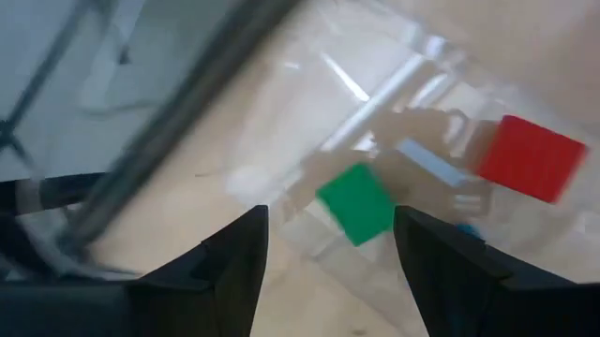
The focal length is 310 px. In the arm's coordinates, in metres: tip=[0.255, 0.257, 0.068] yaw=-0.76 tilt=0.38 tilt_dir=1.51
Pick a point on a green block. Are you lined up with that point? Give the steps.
Green block: pixel (354, 197)
Going straight down, the gripper lands at: (346, 202)
Gap right in the picture ~ 0.004 m
Gap up in the picture ~ 0.003 m
Picture right, in the arm's axes = (cos(yaw), sin(yaw)) = (cos(-0.76), sin(-0.76)) = (0.725, -0.689)
Picture up, in the arm's axes = (-sin(yaw), cos(yaw)) = (0.689, 0.725)
Move = gap right * picture right + gap up * picture up = 0.004 * (0.725, -0.689) + 0.003 * (0.689, 0.725) = (0.005, -0.001) m
Goal = tip + move = (0.255, 0.257) + (0.005, -0.001) = (0.260, 0.256) m
Length of the move = sqrt(0.005**2 + (-0.001)**2) = 0.005 m
Lined up (within 0.02 m)? 0.005 < 0.02, so yes
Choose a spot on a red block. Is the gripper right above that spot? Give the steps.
Red block: pixel (532, 159)
Going straight down, the gripper lands at: (346, 202)
Gap right in the picture ~ 0.082 m
Gap up in the picture ~ 0.023 m
Picture right, in the arm's axes = (cos(yaw), sin(yaw)) = (cos(-0.76), sin(-0.76)) = (0.725, -0.689)
Picture up, in the arm's axes = (-sin(yaw), cos(yaw)) = (0.689, 0.725)
Move = gap right * picture right + gap up * picture up = 0.082 * (0.725, -0.689) + 0.023 * (0.689, 0.725) = (0.075, -0.040) m
Goal = tip + move = (0.255, 0.257) + (0.075, -0.040) = (0.330, 0.217) m
Length of the move = sqrt(0.075**2 + (-0.040)**2) = 0.085 m
Lined up (within 0.02 m)? 0.085 >= 0.02, so no
